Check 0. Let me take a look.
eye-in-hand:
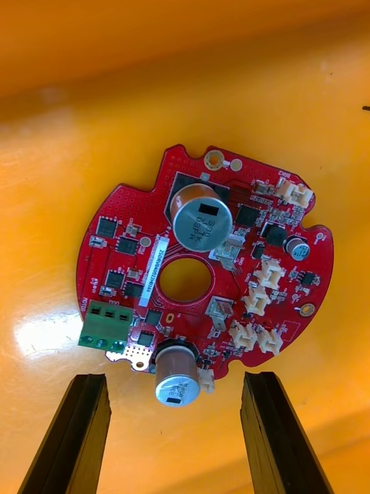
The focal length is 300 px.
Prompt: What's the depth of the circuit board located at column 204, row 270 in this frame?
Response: Roughly 11.0 cm

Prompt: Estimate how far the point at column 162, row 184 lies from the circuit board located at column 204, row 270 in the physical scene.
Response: Roughly 3.6 cm

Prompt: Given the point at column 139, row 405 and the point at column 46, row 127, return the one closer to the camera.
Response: The point at column 46, row 127

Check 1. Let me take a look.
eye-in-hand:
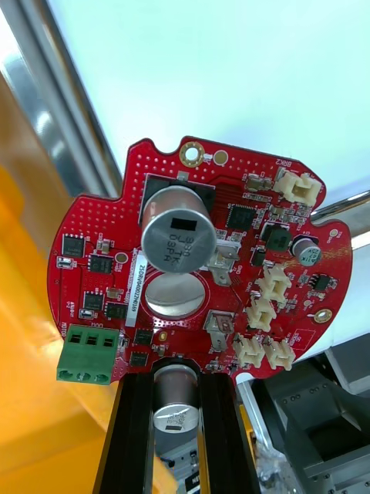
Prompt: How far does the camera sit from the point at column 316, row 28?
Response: Roughly 16.3 cm

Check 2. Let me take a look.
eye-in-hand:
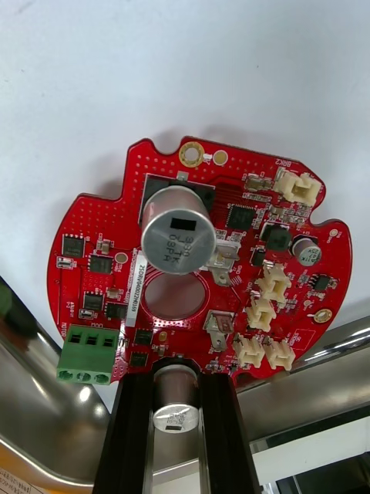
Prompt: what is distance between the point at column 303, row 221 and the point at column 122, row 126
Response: Roughly 5.6 cm

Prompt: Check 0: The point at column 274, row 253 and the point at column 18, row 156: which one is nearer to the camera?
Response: The point at column 18, row 156

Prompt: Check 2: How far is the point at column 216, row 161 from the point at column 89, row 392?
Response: Roughly 11.4 cm

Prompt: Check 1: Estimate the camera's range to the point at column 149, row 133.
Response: Roughly 17.2 cm

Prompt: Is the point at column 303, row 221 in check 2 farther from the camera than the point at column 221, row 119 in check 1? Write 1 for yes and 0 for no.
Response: 0

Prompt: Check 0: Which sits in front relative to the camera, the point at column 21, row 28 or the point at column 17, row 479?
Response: The point at column 21, row 28

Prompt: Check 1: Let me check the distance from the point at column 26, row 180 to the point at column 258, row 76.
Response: Roughly 14.3 cm

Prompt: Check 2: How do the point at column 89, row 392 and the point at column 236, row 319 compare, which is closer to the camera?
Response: The point at column 236, row 319

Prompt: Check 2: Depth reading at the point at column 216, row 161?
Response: Roughly 7.3 cm

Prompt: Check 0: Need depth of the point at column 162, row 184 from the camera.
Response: Roughly 9.3 cm

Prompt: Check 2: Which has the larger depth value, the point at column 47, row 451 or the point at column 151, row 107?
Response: The point at column 47, row 451

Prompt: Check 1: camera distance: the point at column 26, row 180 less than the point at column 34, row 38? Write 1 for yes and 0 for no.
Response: 0

